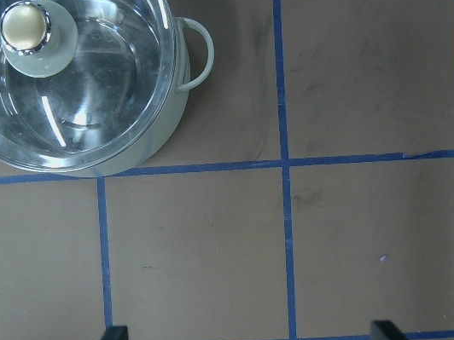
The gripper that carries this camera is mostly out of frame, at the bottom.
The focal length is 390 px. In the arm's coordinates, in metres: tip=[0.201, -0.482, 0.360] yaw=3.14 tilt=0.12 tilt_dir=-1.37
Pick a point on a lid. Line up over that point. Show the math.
Lid: pixel (123, 23)
Going straight down, the gripper lands at: (234, 236)
Error right in the picture: about -0.123 m
Error up in the picture: about 0.253 m
Picture right, in the arm's axes = (cos(yaw), sin(yaw)) = (cos(3.14), sin(3.14)) = (-1.000, 0.002)
Picture up, in the arm's axes = (-sin(yaw), cos(yaw)) = (-0.002, -1.000)
Move = error right * picture right + error up * picture up = -0.123 * (-1.000, 0.002) + 0.253 * (-0.002, -1.000) = (0.122, -0.253) m
Target = tip + move = (0.201, -0.482) + (0.122, -0.253) = (0.323, -0.735) m
Length of the move = sqrt(0.122^2 + (-0.253)^2) = 0.281 m
Already lined up (within 0.02 m)? 0.281 >= 0.02, so no
